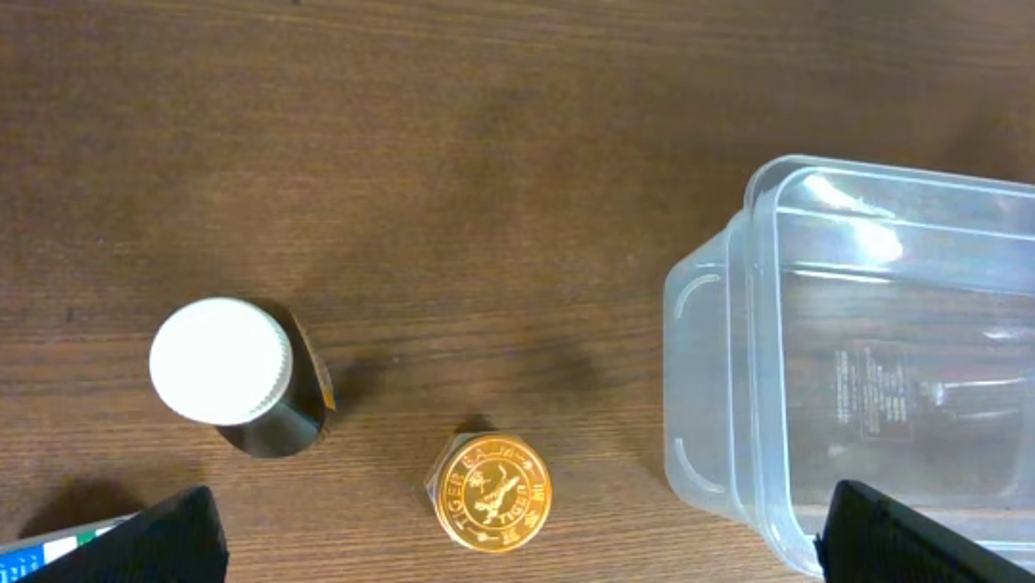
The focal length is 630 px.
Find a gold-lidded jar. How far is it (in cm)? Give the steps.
Location: (487, 493)
Opposite edges: (435, 466), (547, 518)
Span in pixels = √((547 − 435)² + (518 − 466)²) = 123 px
True span ≈ 4.2 cm
Depth = focal length × true span ÷ span in pixels = 630 × 4.2 ÷ 123 = 21.5 cm
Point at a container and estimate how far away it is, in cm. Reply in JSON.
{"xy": [911, 353], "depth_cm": 31.6}
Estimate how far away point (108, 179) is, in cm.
25.6
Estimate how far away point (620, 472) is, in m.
0.273
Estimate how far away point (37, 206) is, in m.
0.248
